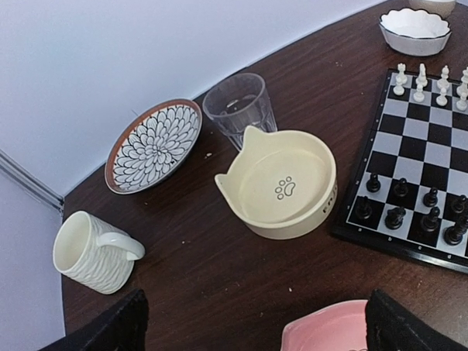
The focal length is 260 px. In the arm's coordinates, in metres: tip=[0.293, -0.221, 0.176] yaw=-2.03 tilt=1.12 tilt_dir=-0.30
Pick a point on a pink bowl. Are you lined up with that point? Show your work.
Pink bowl: at (336, 328)
Going straight down, the gripper lands at: (309, 328)
Gap right in the picture ≈ 0.023 m
Gap up in the picture ≈ -0.001 m
Picture right, in the arm's axes = (cos(yaw), sin(yaw)) = (cos(-2.03), sin(-2.03)) = (-0.443, -0.896)
Picture up, in the arm's axes = (-sin(yaw), cos(yaw)) = (0.896, -0.443)
Move = gap right × picture right + gap up × picture up = 0.023 × (-0.443, -0.896) + (-0.001) × (0.896, -0.443) = (-0.011, -0.020) m
New position = tip + move = (0.293, -0.221) + (-0.011, -0.020) = (0.282, -0.241) m
Length of the move = √((-0.011)² + (-0.020)²) = 0.023 m
Lined up (within 0.02 m)? 0.023 ≥ 0.02, so no
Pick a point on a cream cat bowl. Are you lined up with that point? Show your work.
Cream cat bowl: at (280, 184)
Going straight down, the gripper lands at: (309, 328)
Gap right in the picture ≈ -0.023 m
Gap up in the picture ≈ 0.167 m
Picture right, in the arm's axes = (cos(yaw), sin(yaw)) = (cos(-2.03), sin(-2.03)) = (-0.443, -0.896)
Picture up, in the arm's axes = (-sin(yaw), cos(yaw)) = (0.896, -0.443)
Move = gap right × picture right + gap up × picture up = -0.023 × (-0.443, -0.896) + 0.167 × (0.896, -0.443) = (0.160, -0.053) m
New position = tip + move = (0.293, -0.221) + (0.160, -0.053) = (0.453, -0.274) m
Length of the move = √(0.160² + (-0.053)²) = 0.169 m
Lined up (within 0.02 m)? 0.169 ≥ 0.02, so no
